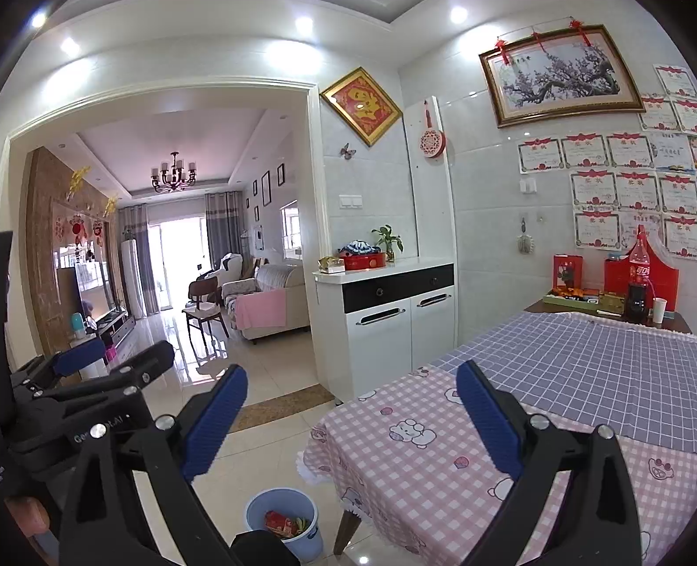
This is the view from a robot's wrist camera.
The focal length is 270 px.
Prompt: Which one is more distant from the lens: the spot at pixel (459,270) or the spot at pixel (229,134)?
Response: The spot at pixel (229,134)

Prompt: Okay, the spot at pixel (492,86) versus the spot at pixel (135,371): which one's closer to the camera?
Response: The spot at pixel (135,371)

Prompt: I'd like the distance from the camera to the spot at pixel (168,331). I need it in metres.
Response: 3.49 metres

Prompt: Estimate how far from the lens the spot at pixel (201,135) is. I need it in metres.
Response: 2.85 metres

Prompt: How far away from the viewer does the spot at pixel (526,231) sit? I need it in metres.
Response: 1.28 metres

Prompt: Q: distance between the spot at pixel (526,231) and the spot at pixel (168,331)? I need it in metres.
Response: 4.54 metres

